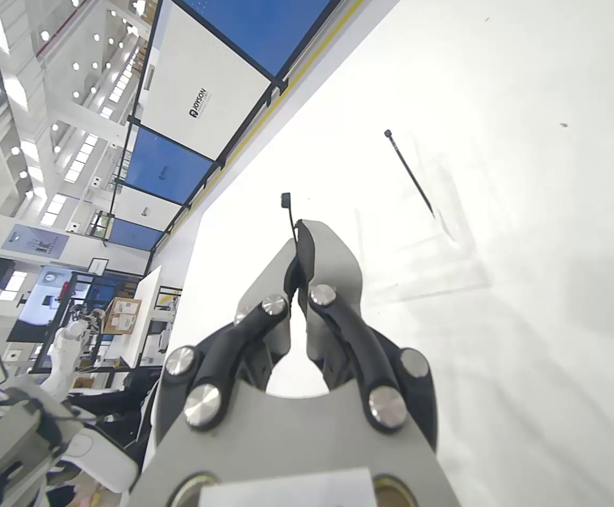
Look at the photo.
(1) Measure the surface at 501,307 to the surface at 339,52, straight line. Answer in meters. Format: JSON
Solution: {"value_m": 2.094}
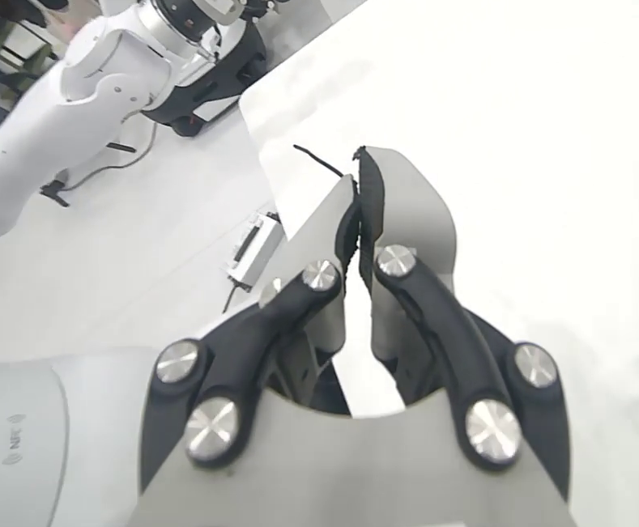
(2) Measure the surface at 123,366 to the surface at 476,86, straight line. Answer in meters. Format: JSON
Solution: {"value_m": 0.534}
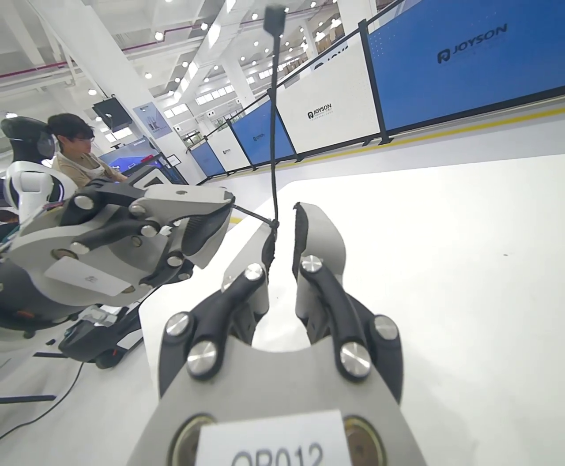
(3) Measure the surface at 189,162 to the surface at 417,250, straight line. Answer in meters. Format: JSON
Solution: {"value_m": 4.864}
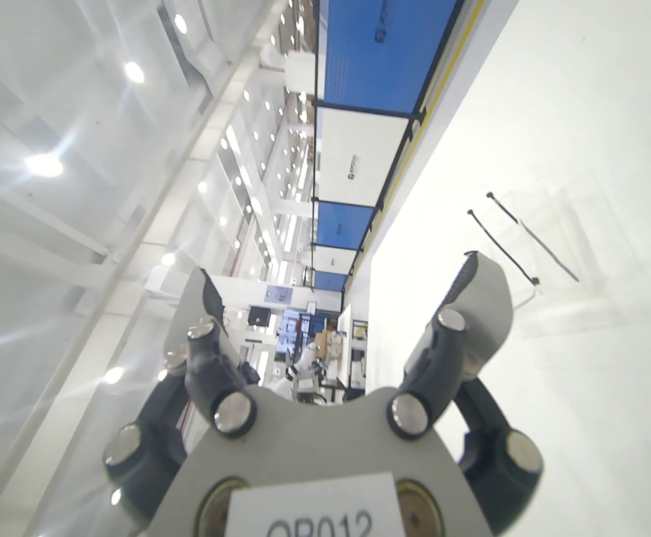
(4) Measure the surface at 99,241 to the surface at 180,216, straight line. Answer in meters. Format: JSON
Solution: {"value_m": 1.091}
